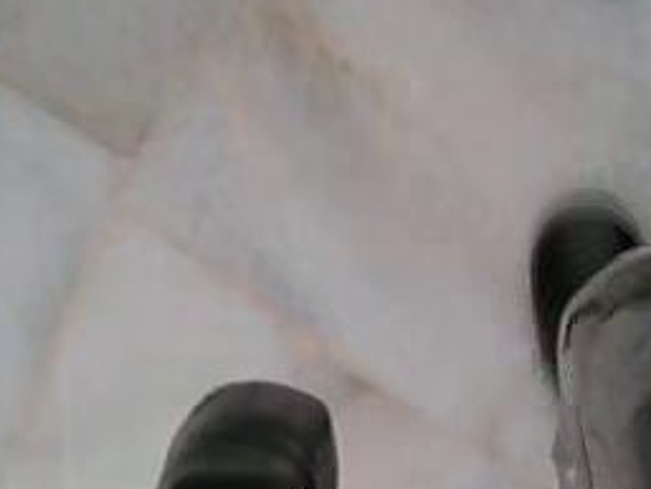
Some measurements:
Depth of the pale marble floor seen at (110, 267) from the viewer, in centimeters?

From the lens, the pale marble floor seen at (110, 267) is about 65.7 centimeters away.

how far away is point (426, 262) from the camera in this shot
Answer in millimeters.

Measured from the camera, point (426, 262) is 618 millimeters away.

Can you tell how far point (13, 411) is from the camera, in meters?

The distance between the lens and point (13, 411) is 0.675 meters.

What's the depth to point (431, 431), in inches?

Measured from the camera, point (431, 431) is 24.4 inches away.

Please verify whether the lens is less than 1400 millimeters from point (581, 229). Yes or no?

Yes

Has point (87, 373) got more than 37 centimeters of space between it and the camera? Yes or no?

Yes

